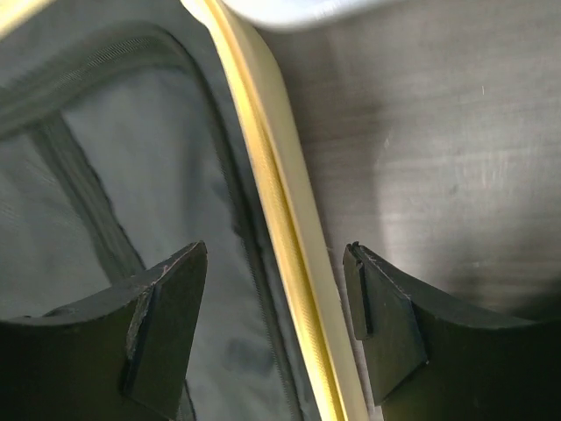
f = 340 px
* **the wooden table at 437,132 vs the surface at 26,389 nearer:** The surface at 26,389
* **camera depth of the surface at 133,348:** 77 mm
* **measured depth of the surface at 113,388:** 69 mm
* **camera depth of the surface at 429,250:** 231 mm
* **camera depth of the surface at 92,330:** 60 mm
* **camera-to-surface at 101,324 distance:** 64 mm
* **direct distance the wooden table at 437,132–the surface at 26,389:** 222 mm
